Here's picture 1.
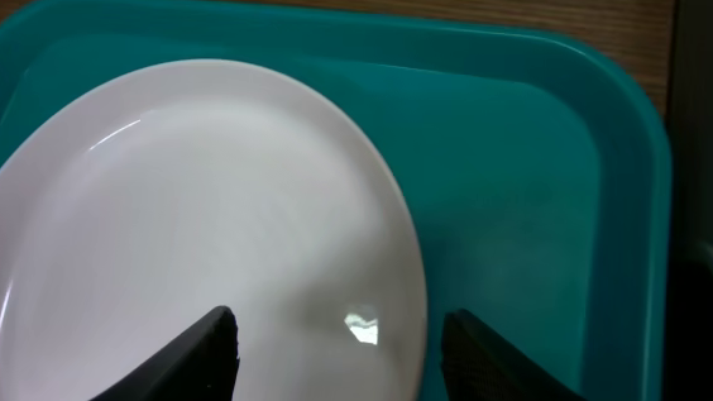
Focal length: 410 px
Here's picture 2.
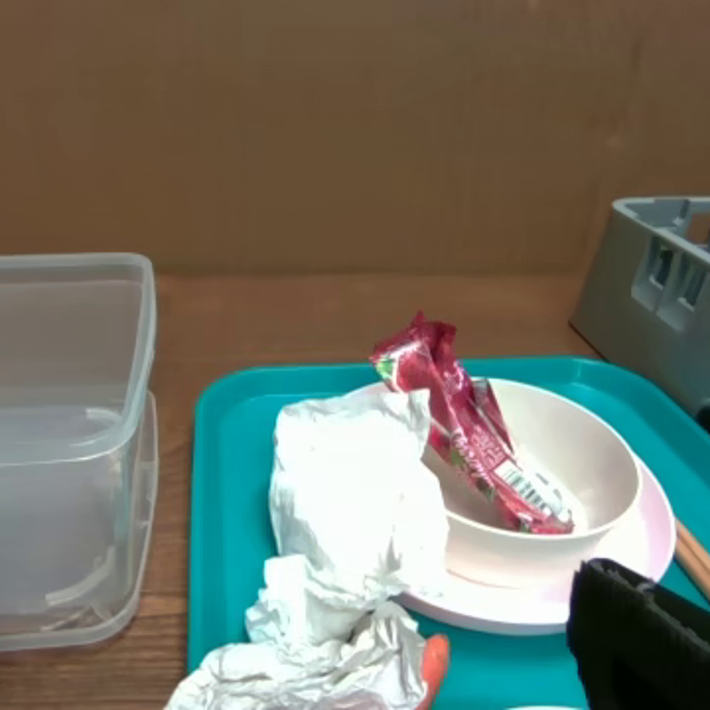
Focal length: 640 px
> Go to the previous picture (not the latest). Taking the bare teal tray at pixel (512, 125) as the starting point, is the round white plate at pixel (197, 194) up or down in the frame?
down
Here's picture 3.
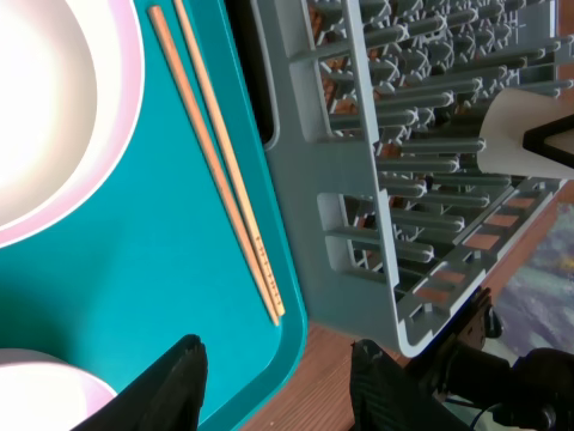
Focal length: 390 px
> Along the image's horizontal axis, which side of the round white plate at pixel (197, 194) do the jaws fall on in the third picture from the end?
right
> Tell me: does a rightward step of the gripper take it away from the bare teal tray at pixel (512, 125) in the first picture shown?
no
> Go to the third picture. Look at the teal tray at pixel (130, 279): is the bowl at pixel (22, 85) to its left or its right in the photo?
left
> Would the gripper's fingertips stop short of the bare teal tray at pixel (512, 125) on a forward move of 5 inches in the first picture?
no
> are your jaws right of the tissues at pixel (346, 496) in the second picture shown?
no
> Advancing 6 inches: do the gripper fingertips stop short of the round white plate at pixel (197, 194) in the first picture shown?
no
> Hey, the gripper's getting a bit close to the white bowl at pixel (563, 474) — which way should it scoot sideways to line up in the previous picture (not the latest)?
right
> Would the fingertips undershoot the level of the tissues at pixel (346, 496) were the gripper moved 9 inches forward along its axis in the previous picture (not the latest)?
no
